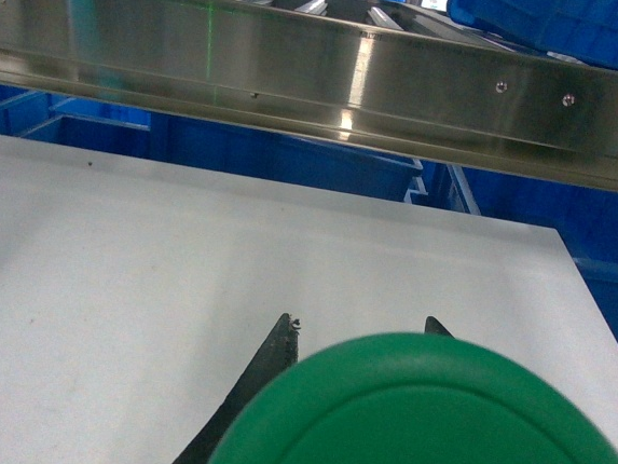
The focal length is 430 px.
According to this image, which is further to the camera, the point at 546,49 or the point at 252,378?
the point at 546,49

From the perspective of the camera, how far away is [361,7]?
118.9 centimetres

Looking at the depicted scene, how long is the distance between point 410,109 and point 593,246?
0.693 m

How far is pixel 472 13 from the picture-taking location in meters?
0.537

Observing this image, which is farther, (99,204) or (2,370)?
(99,204)

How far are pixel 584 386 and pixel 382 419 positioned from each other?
1.130ft

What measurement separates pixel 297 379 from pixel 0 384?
285mm

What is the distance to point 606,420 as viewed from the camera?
1.011 ft

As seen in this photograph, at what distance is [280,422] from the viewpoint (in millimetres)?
64

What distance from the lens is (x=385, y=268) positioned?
0.391m

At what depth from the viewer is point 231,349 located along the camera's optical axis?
1.011ft

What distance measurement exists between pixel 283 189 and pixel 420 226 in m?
0.148

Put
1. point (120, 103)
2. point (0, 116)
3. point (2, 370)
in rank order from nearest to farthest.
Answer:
point (2, 370) → point (120, 103) → point (0, 116)

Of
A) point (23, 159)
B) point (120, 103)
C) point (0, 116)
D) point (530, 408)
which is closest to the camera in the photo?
point (530, 408)

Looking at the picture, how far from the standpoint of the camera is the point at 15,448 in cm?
24.4

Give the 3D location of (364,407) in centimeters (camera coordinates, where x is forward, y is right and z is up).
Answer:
(6.6, 0.8, -2.7)

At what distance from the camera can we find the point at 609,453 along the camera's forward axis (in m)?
0.065

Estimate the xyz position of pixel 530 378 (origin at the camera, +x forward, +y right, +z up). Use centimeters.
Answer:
(7.1, 3.7, -2.4)

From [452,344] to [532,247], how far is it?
0.426m

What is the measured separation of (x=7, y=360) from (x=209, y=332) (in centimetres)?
12.8

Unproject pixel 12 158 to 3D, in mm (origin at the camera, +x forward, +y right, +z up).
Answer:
(444, -303, 76)

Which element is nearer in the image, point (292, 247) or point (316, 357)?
point (316, 357)

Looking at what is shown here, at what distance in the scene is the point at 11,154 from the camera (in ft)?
1.465
